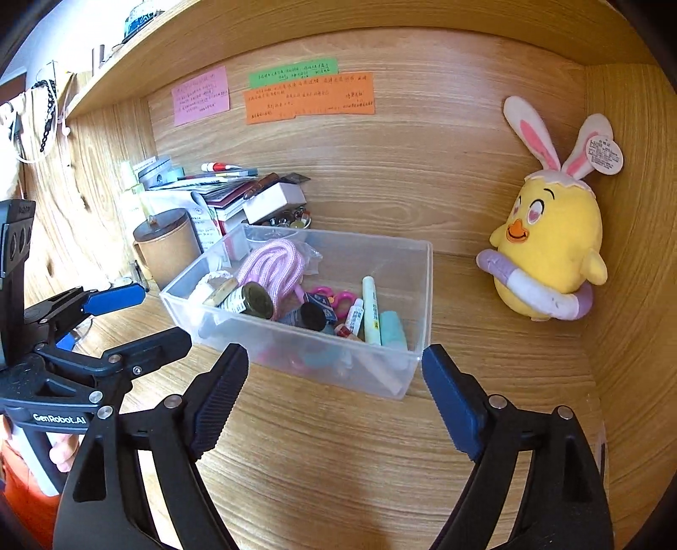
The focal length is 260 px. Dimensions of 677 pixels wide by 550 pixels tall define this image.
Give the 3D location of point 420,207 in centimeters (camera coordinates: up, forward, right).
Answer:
(11.1, 36.5, 13.0)

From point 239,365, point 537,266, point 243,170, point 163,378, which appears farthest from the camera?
point 243,170

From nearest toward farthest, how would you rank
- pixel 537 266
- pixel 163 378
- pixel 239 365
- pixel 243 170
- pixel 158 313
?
pixel 239 365 < pixel 537 266 < pixel 163 378 < pixel 158 313 < pixel 243 170

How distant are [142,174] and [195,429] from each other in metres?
0.478

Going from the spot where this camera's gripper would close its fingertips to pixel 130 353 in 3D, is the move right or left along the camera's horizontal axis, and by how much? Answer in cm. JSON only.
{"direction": "left", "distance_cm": 10.1}

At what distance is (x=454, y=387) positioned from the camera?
80 mm

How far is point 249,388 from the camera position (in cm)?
23.0

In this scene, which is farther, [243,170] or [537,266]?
[243,170]

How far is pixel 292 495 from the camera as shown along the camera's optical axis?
0.147m

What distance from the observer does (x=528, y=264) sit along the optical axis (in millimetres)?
215

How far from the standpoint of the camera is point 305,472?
0.163m

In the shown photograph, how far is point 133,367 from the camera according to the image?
0.308 feet

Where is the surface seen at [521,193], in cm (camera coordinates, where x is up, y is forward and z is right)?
(10.5, 24.2, 22.6)

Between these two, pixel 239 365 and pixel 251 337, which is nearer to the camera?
pixel 239 365

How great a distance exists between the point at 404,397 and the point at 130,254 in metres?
0.559

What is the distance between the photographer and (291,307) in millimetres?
313

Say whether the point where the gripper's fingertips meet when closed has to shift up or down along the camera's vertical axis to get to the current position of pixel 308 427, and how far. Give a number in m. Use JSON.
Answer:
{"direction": "down", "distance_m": 0.087}

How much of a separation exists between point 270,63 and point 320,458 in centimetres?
49.1

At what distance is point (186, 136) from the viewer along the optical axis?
396 mm

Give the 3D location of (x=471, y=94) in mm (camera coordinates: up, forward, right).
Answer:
(245, 241, 181)

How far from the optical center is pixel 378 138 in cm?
32.4

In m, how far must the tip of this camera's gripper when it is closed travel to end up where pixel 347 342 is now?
0.051

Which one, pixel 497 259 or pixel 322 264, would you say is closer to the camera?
pixel 497 259

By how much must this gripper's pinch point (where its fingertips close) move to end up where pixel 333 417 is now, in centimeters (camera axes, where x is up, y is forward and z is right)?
(-8.0, 7.4, -0.1)

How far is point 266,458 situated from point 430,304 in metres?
0.185

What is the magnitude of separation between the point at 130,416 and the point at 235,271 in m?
0.303

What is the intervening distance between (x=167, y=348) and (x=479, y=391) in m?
0.146
